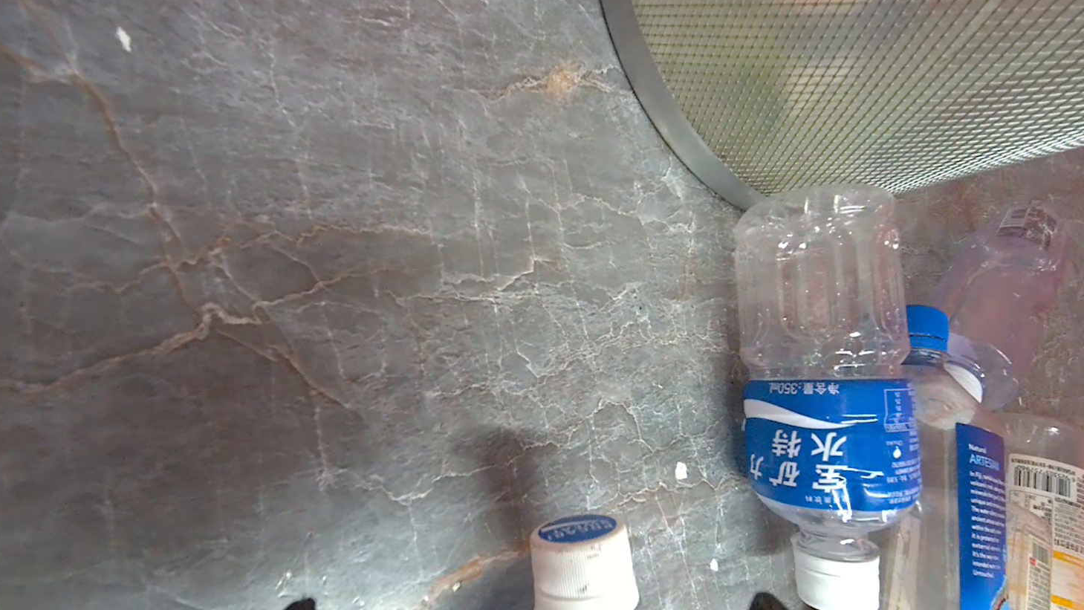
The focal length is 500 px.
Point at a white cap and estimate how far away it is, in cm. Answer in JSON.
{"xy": [584, 579], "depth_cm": 14.0}
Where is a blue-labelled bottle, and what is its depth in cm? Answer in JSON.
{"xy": [831, 437], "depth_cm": 19.0}
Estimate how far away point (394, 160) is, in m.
0.17
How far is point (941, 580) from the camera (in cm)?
20.7
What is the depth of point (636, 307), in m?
0.21
